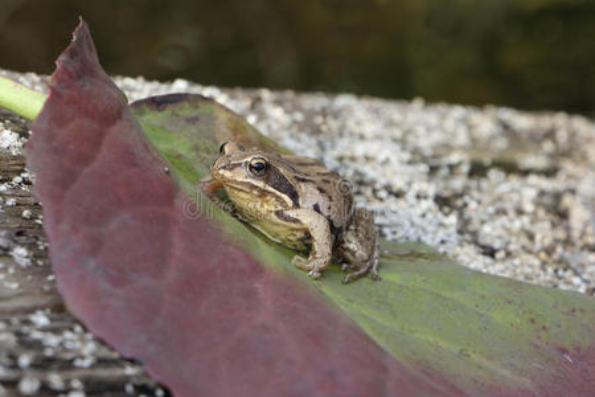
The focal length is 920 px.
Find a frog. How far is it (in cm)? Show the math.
Pixel: (296, 208)
Edge pixels: (216, 158), (377, 258)
Span in pixels = √((377 − 216)² + (258 − 158)²) = 190 px
Physical span ≈ 4.2 cm
Distance = focal length × physical span ÷ span in pixels = 920 × 4.2 ÷ 190 = 20.3 cm
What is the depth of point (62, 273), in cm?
14.7
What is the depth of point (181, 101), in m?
0.21
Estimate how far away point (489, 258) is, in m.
0.24
